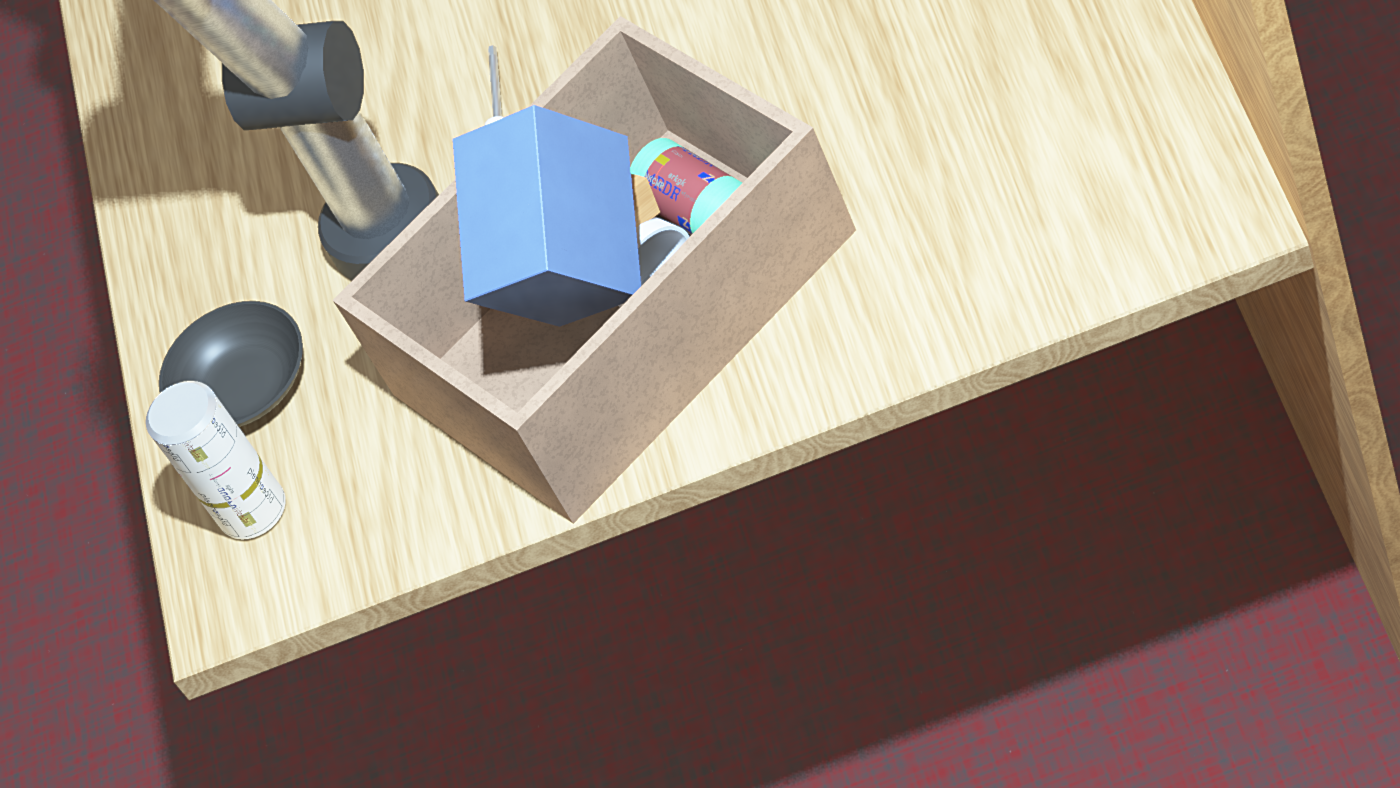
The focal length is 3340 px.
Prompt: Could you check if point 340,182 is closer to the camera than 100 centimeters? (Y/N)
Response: N.

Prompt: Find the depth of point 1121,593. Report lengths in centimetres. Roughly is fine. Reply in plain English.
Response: Approximately 297 centimeters.

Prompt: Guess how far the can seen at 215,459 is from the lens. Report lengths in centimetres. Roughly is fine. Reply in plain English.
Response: Maybe 234 centimeters.

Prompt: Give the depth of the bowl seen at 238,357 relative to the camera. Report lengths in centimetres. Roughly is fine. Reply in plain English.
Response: 251 centimeters, roughly.

